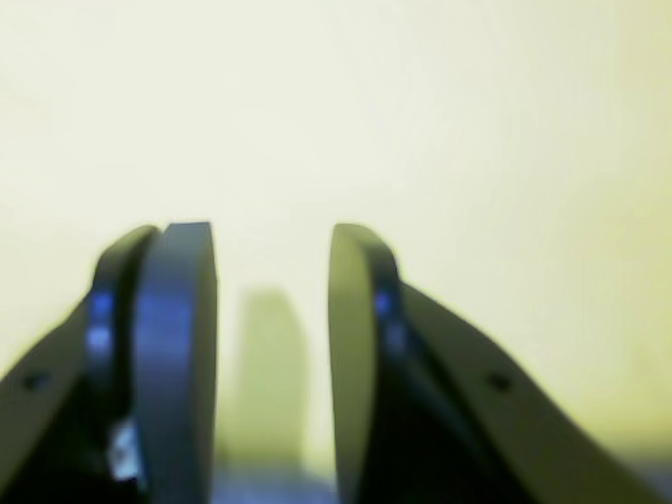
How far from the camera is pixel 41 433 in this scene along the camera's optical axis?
0.07 metres

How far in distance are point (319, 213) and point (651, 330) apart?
83 millimetres

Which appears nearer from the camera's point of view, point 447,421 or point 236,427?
point 447,421

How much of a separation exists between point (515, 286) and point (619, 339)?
0.092ft

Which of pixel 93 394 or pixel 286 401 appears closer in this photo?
pixel 93 394

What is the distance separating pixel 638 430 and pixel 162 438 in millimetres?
131

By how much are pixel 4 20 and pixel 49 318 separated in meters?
0.07

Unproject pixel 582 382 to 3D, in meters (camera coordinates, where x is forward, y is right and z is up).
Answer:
(0.174, 0.059, -0.032)

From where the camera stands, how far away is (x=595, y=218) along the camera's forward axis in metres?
0.17

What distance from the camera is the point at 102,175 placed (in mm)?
167

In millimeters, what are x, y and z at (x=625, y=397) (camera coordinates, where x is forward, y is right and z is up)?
(174, 69, -35)

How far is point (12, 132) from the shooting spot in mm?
167

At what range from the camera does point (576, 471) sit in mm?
71

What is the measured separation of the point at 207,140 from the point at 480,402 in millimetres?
106

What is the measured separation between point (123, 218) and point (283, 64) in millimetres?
51

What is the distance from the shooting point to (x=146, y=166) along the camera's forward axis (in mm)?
167

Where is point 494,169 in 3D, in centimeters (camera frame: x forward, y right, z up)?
(16.8, 3.5, 1.8)

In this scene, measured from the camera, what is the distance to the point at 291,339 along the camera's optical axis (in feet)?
0.56

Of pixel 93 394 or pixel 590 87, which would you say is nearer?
pixel 93 394

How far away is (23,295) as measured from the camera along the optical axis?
0.17 meters

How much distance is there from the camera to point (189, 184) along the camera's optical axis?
0.550ft
